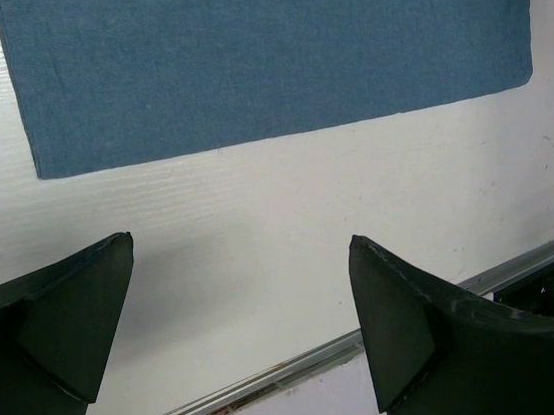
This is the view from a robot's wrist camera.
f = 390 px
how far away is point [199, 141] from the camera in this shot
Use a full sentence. The range from the camera to point [199, 141] is 11.1 inches.
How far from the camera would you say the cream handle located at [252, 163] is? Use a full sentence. This image doesn't seem to have a cream handle in it.
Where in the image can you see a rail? [340, 356]
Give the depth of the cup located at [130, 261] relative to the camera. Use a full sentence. I can't find the cup in this picture.
